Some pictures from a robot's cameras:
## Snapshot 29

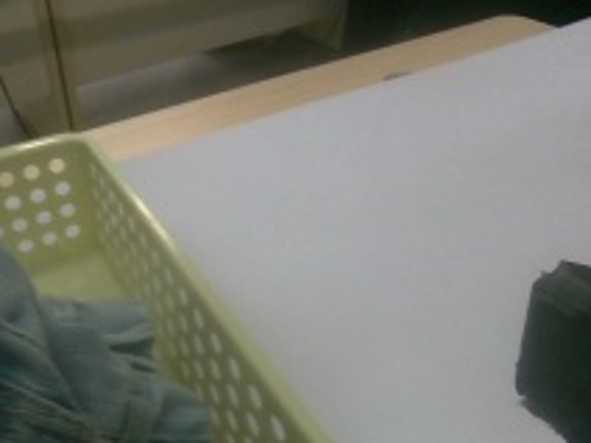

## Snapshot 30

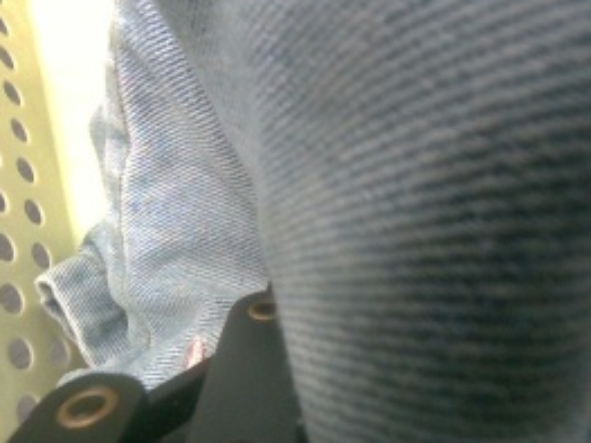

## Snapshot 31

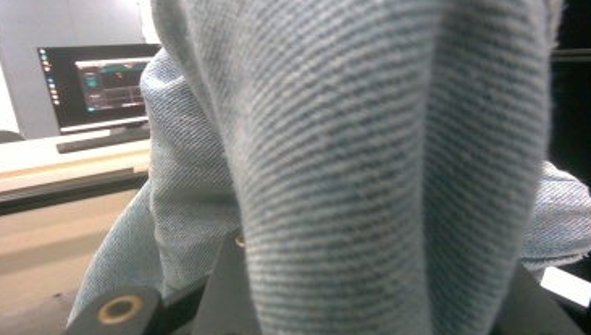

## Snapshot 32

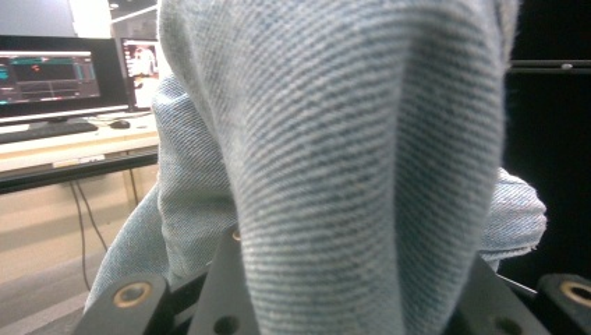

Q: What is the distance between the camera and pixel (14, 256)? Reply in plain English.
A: About 112 centimetres.
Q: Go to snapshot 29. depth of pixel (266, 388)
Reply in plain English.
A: Approximately 21 centimetres.
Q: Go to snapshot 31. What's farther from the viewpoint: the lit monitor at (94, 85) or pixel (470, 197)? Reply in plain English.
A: It's the lit monitor at (94, 85).
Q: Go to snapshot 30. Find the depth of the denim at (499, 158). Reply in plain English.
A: Close to 5 centimetres.
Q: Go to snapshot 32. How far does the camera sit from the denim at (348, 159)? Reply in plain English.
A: Looks like 5 centimetres.
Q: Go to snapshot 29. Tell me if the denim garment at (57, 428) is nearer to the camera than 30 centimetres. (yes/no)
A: yes
